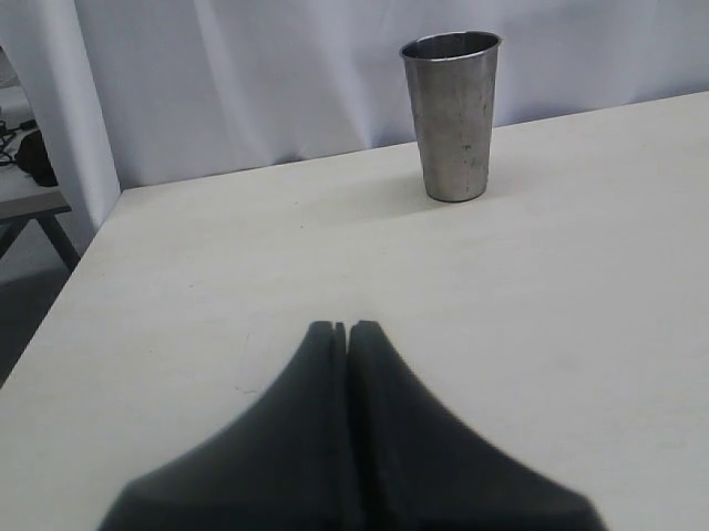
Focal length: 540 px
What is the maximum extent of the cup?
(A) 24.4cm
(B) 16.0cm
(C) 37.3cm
(B) 16.0cm
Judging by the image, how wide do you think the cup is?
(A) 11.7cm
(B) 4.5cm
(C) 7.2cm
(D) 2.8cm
(C) 7.2cm
